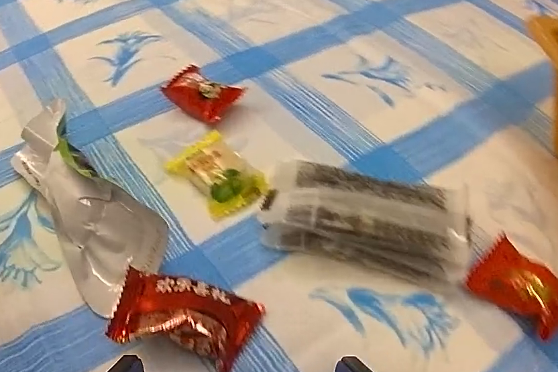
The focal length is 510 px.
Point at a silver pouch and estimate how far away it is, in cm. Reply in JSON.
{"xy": [89, 219], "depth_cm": 20.2}
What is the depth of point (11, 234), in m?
0.22
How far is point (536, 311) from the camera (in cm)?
17.2
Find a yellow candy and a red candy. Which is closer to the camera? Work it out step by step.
Yellow candy: at (216, 175), depth ≈ 22.1 cm
Red candy: at (186, 316), depth ≈ 17.5 cm
Compare the depths: 17.5 < 22.1
Answer: red candy
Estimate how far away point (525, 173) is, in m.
0.23
